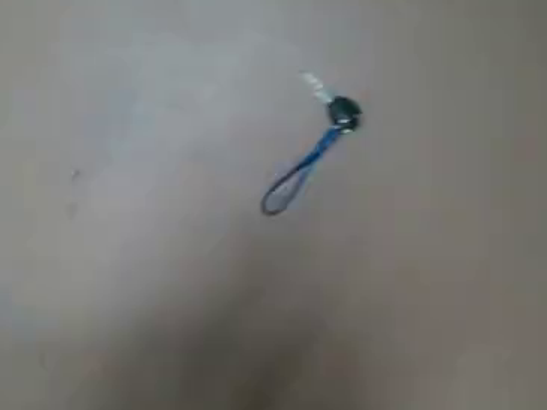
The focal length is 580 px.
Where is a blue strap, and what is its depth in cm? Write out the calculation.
Pixel: (284, 189)
Opposite edges: (265, 212), (337, 126)
Span in the image = √((337 - 265)² + (212 - 126)²) = 112 px
Physical span ≈ 10.2 cm
Depth = focal length · physical span / span in the image = 580 · 10.2 / 112 = 52.8 cm
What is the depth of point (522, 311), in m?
0.568
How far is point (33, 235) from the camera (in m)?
0.530
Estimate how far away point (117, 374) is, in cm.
55.9
